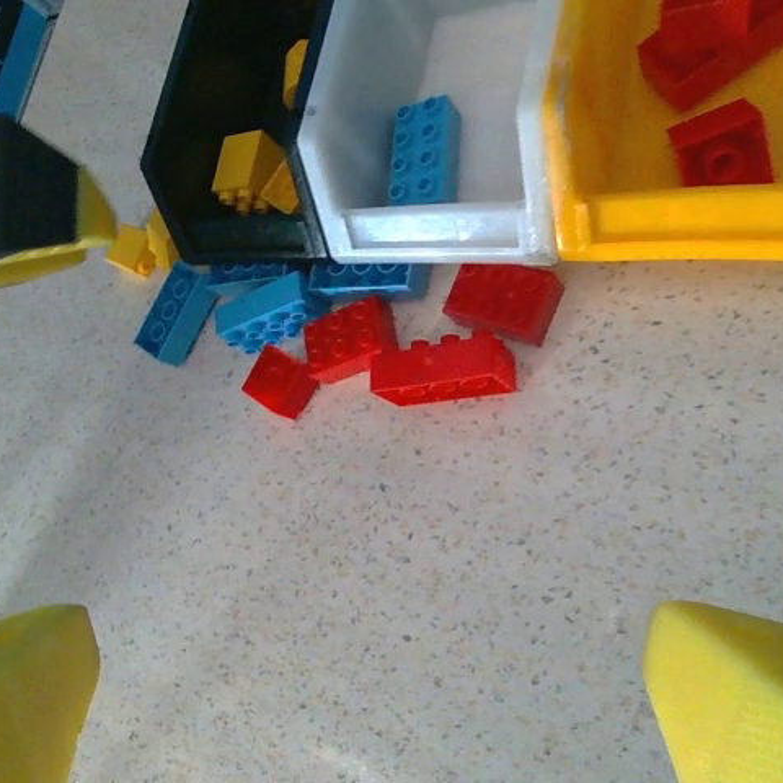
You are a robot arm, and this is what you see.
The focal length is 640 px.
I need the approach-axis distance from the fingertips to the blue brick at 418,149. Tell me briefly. 30.0 cm along the approach axis.
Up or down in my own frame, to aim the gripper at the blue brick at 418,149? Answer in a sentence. Move the gripper up.
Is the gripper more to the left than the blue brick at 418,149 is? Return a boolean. True
